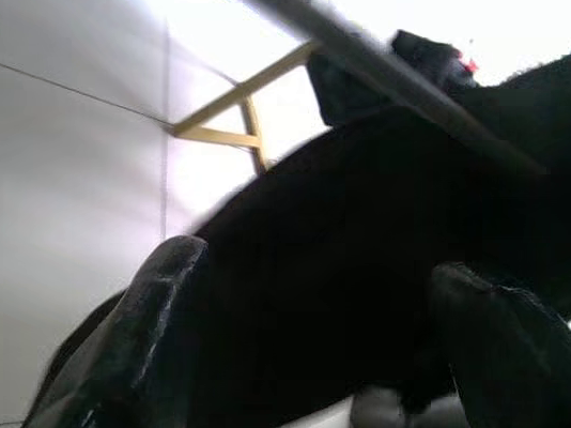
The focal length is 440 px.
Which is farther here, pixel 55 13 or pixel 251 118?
pixel 251 118

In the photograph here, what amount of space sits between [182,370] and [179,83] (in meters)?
0.961

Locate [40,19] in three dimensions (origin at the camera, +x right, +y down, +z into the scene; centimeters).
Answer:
(-46.7, -36.9, 79.8)

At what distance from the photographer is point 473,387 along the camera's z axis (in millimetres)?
78

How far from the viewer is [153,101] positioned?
0.890 metres

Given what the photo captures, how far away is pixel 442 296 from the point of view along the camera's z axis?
0.094m

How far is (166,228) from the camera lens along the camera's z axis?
82.3cm

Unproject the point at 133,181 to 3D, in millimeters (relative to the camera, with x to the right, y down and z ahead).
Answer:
(-294, -61, 810)

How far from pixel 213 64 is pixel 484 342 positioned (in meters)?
1.063

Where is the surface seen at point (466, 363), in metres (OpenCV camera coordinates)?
(0.035, 0.029, 0.081)

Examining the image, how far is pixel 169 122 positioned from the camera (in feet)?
2.952

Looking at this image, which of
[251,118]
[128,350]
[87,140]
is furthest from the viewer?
[251,118]

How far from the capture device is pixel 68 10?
2.737 feet

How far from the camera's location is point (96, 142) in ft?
2.586

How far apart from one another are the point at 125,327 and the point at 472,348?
6.2 cm

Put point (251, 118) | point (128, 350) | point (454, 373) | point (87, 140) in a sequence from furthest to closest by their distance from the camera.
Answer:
point (251, 118) > point (87, 140) > point (454, 373) > point (128, 350)

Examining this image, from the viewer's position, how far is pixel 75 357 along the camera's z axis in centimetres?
6.1

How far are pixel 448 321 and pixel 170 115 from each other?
35.33 inches

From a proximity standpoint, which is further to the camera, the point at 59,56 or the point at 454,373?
the point at 59,56

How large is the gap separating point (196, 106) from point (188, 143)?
0.102m

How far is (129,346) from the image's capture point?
61mm

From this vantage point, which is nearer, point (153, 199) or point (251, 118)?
point (153, 199)

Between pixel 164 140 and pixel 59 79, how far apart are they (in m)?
0.218
